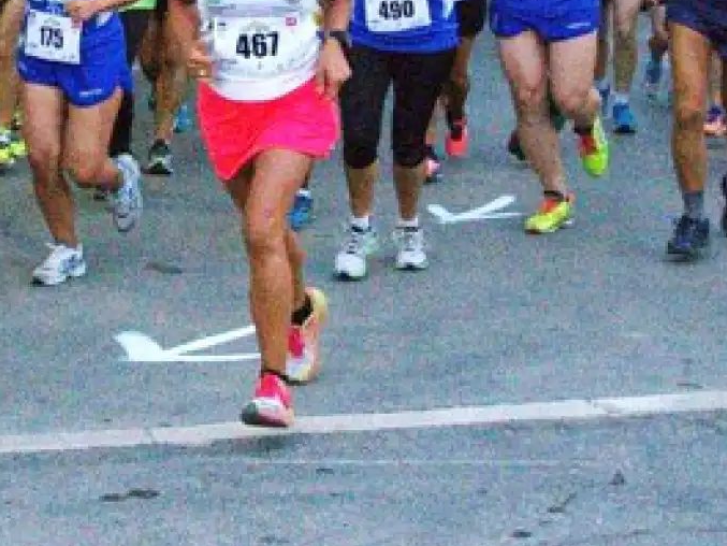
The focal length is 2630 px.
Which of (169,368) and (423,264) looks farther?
(423,264)

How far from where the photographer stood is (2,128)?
13120mm

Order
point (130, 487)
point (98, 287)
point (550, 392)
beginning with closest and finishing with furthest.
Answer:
point (130, 487) < point (550, 392) < point (98, 287)

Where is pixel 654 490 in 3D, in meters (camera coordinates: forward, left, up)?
(6.76, -0.73, -0.55)

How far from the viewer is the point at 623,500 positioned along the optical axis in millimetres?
6651

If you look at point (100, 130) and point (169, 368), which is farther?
point (100, 130)

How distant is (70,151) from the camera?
10022mm

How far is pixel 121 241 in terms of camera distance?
10.9 m

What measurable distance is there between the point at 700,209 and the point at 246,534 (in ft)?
15.8

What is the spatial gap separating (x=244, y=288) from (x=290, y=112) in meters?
2.36

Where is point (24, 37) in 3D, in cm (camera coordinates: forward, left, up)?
(1014, 132, 92)

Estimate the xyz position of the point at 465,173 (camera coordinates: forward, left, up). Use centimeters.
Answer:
(1307, -50, 49)

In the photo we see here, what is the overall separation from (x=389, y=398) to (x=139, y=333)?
1352mm

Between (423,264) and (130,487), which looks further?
(423,264)

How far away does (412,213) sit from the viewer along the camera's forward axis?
33.6 feet

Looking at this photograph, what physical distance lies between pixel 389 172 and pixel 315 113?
5.70 m

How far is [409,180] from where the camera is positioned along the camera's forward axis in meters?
10.3

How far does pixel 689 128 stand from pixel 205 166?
3245 millimetres

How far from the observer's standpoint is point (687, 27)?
11023mm

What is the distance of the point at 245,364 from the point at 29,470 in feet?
5.29

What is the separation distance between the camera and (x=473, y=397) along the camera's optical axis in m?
7.95

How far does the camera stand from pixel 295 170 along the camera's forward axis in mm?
7548

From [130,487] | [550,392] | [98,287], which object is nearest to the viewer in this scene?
[130,487]
